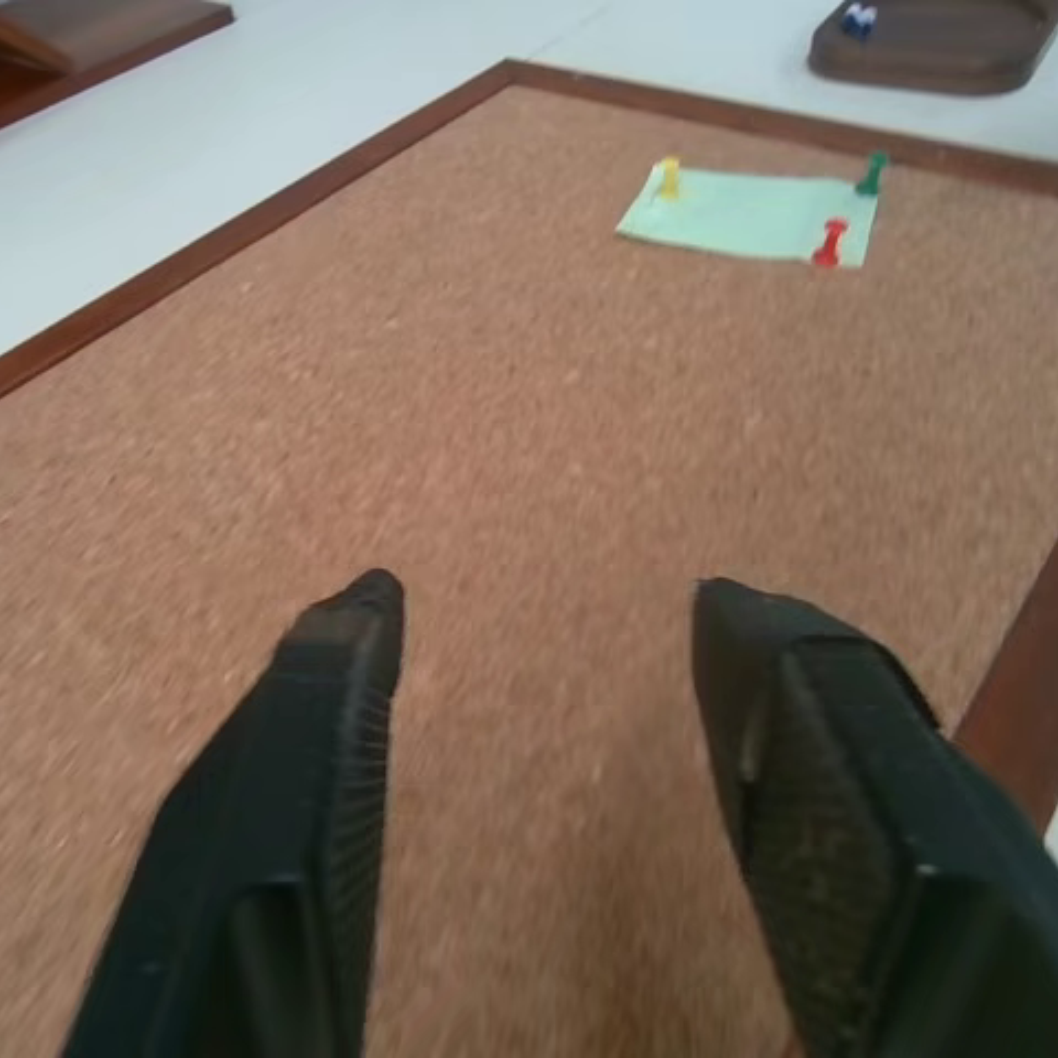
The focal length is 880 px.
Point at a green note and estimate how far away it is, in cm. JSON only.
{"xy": [739, 214], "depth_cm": 28.2}
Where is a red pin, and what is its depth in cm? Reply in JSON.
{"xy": [827, 254], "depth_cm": 25.9}
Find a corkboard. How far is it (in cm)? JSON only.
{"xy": [444, 384], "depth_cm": 23.9}
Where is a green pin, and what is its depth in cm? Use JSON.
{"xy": [865, 186], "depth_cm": 28.0}
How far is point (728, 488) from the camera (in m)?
0.202
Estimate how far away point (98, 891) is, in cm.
15.4
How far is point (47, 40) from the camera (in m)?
0.514
